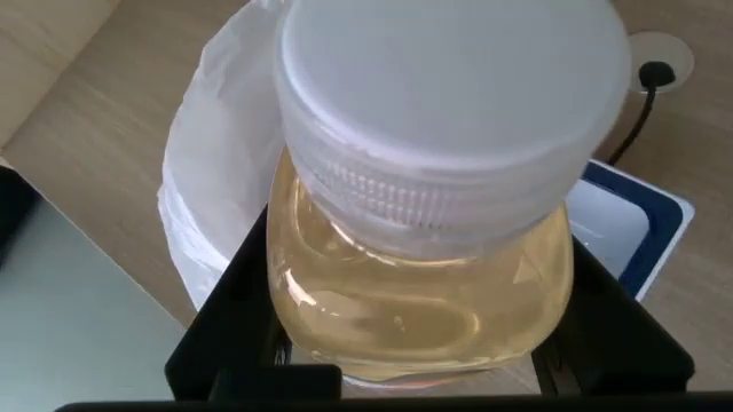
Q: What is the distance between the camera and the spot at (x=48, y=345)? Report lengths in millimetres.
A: Roughly 1197 millimetres
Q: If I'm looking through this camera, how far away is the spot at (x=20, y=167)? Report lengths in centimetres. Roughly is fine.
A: Roughly 44 centimetres
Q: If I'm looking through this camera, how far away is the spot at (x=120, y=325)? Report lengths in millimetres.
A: Roughly 1163 millimetres
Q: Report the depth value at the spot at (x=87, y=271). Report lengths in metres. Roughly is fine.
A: Roughly 1.26 metres
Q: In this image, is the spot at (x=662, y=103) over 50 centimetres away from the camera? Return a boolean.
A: False
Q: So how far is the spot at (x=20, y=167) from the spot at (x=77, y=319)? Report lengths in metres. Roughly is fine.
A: Roughly 1.02 metres
